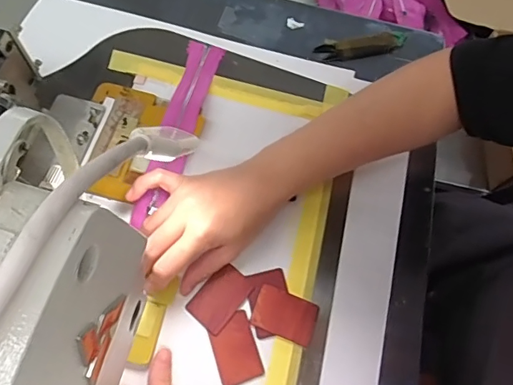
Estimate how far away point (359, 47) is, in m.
0.522
